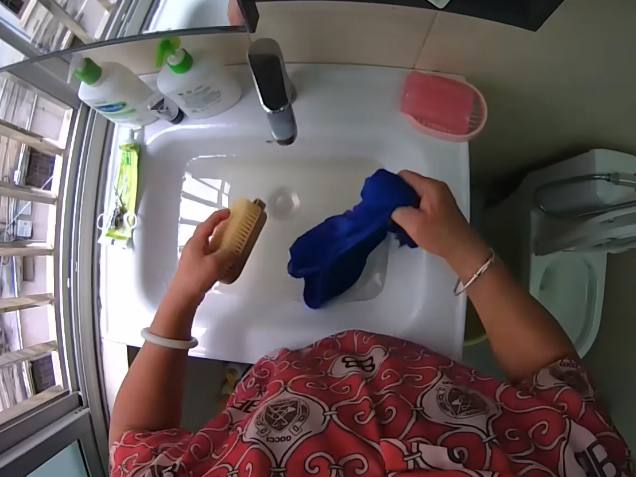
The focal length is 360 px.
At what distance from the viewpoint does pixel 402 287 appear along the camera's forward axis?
548mm

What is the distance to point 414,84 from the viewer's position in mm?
474

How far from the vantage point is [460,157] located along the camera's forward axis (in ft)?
1.650

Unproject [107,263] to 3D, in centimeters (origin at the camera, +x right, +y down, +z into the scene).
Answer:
(-36.4, 4.4, 53.2)

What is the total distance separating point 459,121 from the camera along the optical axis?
0.480 meters

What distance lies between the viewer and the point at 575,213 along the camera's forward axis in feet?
2.475

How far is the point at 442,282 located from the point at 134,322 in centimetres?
50.1

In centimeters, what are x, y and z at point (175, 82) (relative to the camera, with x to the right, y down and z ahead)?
(-20.0, -21.3, 42.7)

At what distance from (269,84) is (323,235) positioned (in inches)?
9.23

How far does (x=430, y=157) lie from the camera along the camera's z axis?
1.681 ft

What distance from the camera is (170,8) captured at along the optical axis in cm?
53.4

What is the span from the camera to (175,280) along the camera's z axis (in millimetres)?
417

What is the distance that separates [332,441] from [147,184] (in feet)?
1.611

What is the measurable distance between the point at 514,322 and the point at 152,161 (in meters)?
0.581

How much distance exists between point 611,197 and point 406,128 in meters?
0.564

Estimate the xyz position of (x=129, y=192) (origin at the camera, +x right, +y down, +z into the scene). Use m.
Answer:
(-0.318, -0.075, 0.531)

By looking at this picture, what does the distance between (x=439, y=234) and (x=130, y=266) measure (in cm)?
47.4

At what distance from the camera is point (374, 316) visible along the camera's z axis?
54.7 cm
